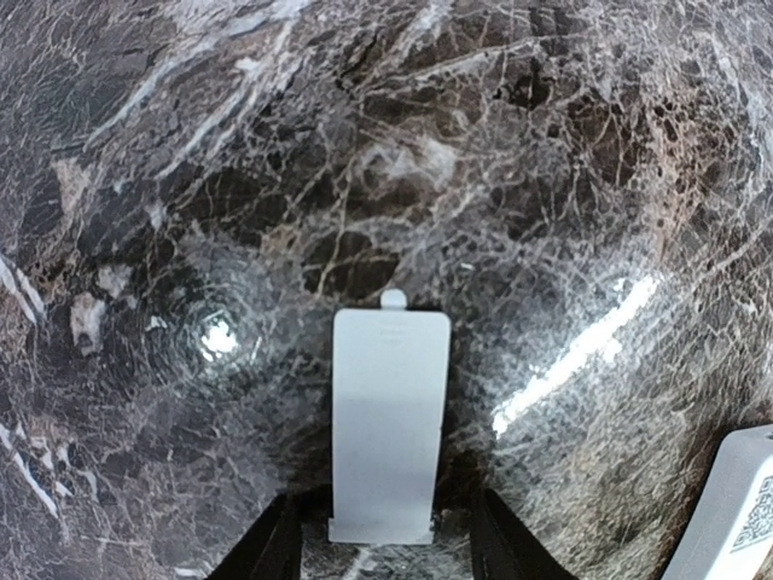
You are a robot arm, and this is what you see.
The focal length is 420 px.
Would the small white battery cover @ x=390, y=351 make it through a 0.01m-wide passage?
No.
the depth at the small white battery cover @ x=390, y=351, in m? Digits only.
0.087
